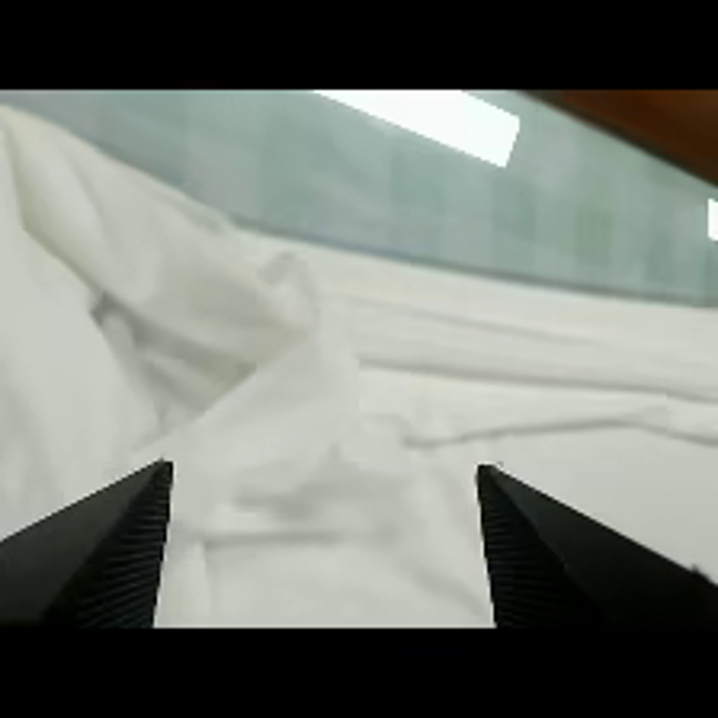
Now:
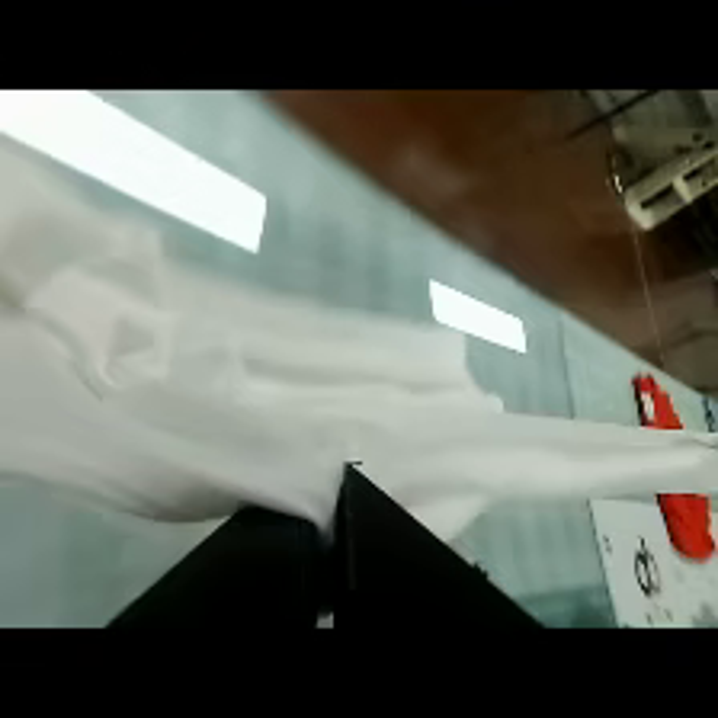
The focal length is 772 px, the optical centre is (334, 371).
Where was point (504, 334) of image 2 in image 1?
out of view
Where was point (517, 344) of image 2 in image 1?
out of view
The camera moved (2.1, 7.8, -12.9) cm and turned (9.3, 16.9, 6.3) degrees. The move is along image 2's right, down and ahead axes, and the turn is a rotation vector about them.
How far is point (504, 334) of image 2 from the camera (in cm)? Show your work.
In image 1: out of view, so can't triangulate
Estimated depth ≈ 92.4 cm
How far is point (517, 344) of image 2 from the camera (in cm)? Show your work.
In image 1: out of view, so can't triangulate
Estimated depth ≈ 94.9 cm
